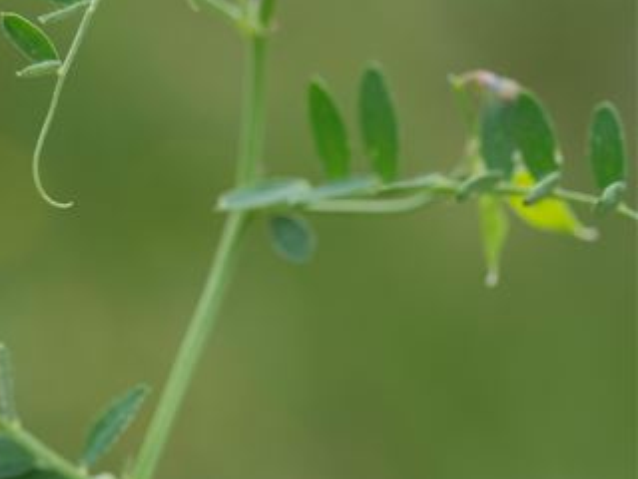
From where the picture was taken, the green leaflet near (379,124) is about 29 centimetres away.
